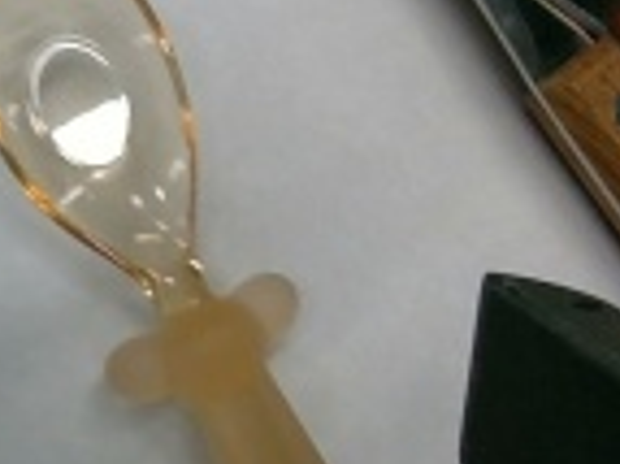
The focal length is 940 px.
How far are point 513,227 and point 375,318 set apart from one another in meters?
0.027

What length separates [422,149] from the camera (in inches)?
5.98

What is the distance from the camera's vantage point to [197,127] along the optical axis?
0.139 meters

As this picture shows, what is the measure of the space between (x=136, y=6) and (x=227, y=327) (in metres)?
0.051

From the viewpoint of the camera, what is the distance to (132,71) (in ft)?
0.451

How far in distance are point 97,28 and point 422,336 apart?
0.216 feet

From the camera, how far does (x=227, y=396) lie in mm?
125

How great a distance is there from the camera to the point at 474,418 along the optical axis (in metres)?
0.104

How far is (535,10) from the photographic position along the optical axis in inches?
5.99

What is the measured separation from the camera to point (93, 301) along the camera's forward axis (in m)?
0.128

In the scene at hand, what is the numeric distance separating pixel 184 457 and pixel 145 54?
59 mm

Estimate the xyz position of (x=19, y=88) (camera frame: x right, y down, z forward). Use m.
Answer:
(-0.041, -0.021, 0.131)

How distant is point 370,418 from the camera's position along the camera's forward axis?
0.139 meters

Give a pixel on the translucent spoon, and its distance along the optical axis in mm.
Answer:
(188,336), 125 mm

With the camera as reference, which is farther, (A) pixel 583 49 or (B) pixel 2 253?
(A) pixel 583 49

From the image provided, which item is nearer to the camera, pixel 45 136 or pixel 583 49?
pixel 45 136

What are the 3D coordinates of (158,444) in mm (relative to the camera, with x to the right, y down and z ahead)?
(-21, 29, 127)
